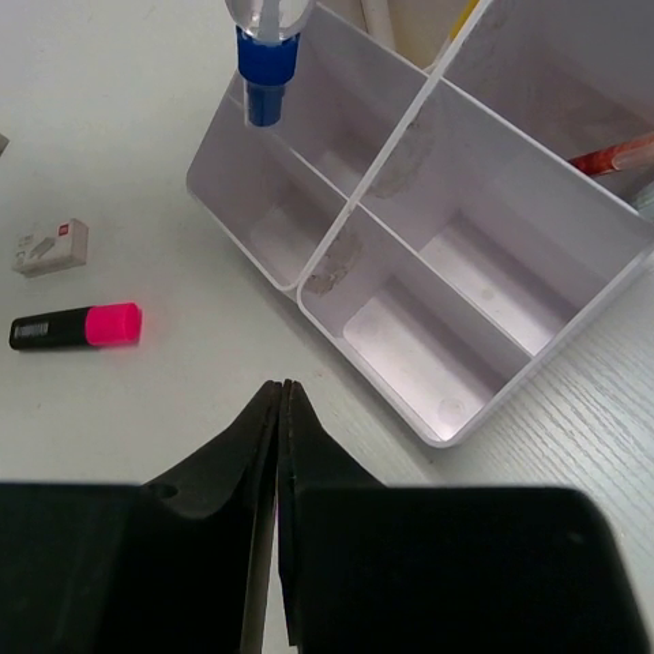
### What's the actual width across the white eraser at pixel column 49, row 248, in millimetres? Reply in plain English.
That'd be about 34 millimetres.

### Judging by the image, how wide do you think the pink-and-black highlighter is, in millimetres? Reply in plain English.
About 25 millimetres, judging by the image.

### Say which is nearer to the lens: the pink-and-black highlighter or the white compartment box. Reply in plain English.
The white compartment box is closest.

